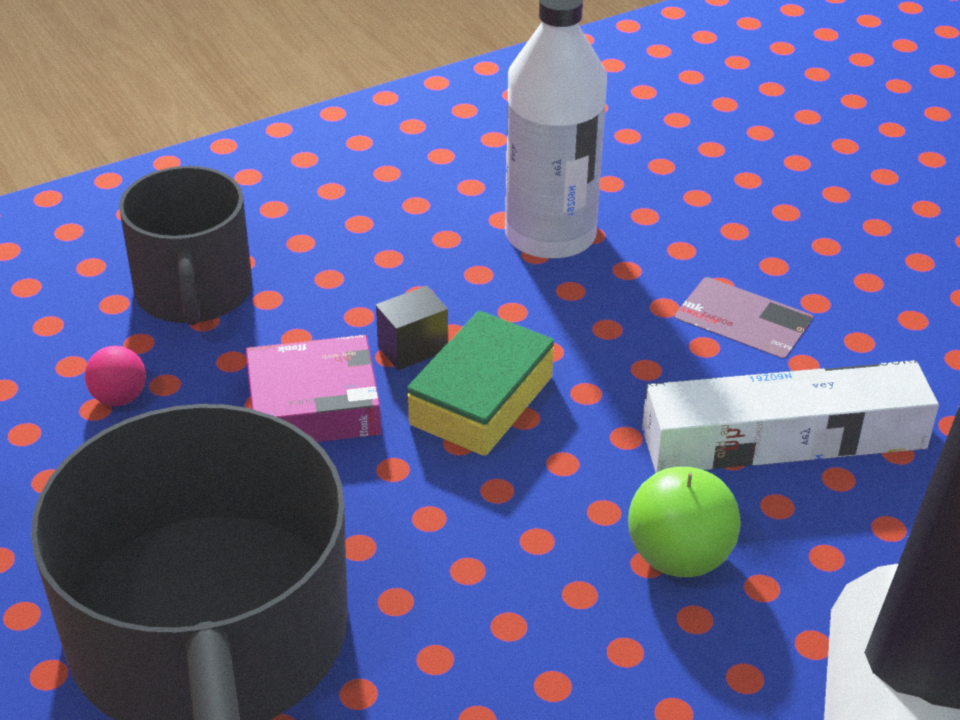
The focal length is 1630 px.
- the box located at [317, 386] camera depth: 107.0 cm
- the card located at [744, 317] camera depth: 116.7 cm
- the bottle located at [555, 137] depth value: 114.6 cm
- the spot at pixel [191, 175] compared to the pot located at [192, 558], nearer: the pot located at [192, 558]
- viewer distance to the spot at pixel [89, 364]: 107.6 cm
- the spot at pixel [306, 196] depth estimate: 127.4 cm
